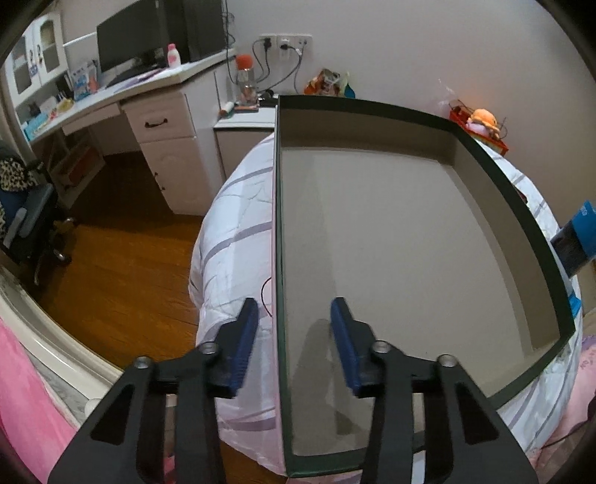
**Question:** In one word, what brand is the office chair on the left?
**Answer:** Unknown

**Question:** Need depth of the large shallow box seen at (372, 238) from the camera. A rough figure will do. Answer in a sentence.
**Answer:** It's roughly 167 mm from the lens.

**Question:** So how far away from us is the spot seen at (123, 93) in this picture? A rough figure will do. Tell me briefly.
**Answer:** Somewhere near 522 mm.

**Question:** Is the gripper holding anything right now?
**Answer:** No, its fingers are open and nothing is held between them.

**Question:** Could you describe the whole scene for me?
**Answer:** An open gripper with blue-tipped fingers is over a large, empty shallow box with a dark green rim, resting on a white striped cloth. Behind it to the left are a white desk with a dark monitor, a chair and a brown wood-look floor. A few colourful items sit near the pale wall at the back.

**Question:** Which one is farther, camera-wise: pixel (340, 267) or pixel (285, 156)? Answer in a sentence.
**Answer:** That would be pixel (285, 156).

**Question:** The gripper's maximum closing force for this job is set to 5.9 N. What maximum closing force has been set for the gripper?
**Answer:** The maximum closing force is set to 5.9 N.

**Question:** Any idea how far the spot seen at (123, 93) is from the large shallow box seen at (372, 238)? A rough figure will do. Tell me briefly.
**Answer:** Somewhere around 940 mm.

